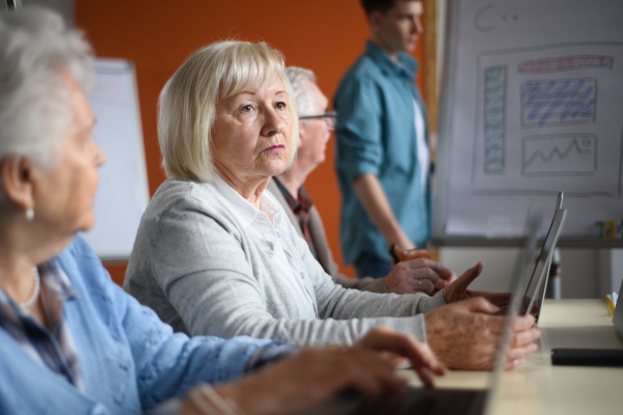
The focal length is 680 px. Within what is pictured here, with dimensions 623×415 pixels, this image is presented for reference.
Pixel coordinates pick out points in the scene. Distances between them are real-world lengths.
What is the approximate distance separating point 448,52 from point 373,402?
1625mm

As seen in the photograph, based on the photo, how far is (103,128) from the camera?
400cm

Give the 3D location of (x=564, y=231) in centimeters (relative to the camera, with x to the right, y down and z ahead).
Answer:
(77, 7, 206)

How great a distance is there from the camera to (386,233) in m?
2.74

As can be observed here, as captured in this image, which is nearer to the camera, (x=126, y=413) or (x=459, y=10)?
(x=126, y=413)

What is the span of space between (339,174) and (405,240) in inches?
18.1

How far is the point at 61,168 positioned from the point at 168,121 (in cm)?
70

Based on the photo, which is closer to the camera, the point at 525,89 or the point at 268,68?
the point at 268,68

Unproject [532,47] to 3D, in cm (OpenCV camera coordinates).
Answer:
(68, -49, 208)

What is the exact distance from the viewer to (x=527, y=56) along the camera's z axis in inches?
82.1

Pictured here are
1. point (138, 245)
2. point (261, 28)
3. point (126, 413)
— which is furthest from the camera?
point (261, 28)

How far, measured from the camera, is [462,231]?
216 cm

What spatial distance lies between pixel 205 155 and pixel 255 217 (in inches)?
6.5

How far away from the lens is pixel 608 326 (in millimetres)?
1544

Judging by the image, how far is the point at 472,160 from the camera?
6.97 ft

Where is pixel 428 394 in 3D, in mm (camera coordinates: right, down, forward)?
(129, 206, 747)

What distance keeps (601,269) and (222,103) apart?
10.1 feet

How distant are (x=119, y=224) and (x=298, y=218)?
2.14 m

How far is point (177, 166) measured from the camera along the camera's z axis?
1.40 meters

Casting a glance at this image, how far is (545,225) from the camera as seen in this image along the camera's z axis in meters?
2.07

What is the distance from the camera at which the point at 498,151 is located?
211cm

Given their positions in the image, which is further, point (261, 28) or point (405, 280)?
point (261, 28)

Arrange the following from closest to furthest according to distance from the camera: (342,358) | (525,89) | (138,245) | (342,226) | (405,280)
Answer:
1. (342,358)
2. (138,245)
3. (405,280)
4. (525,89)
5. (342,226)
